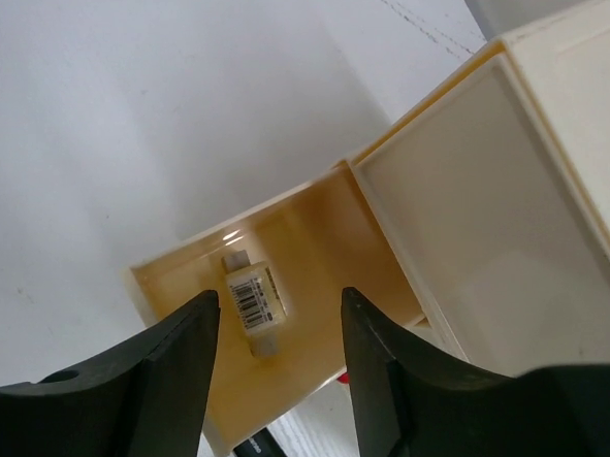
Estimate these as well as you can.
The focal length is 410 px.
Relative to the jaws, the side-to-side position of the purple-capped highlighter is 0.017 m to the left.
